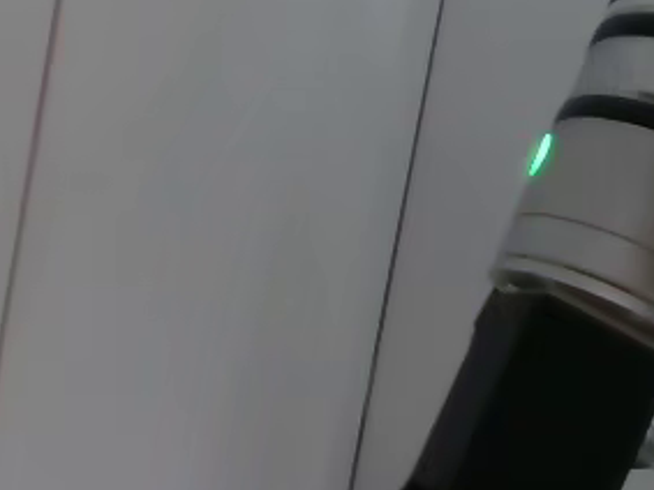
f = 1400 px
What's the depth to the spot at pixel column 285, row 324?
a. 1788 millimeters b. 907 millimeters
b
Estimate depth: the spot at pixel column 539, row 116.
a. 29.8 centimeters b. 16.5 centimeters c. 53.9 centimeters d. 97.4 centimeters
d
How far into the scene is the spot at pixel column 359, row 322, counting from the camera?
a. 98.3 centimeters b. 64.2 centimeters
a
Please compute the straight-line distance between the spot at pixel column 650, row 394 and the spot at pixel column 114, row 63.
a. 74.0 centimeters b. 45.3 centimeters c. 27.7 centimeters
b
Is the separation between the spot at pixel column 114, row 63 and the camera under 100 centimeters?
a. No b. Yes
b
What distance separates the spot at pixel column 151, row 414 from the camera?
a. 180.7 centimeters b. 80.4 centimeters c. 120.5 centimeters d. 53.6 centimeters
b
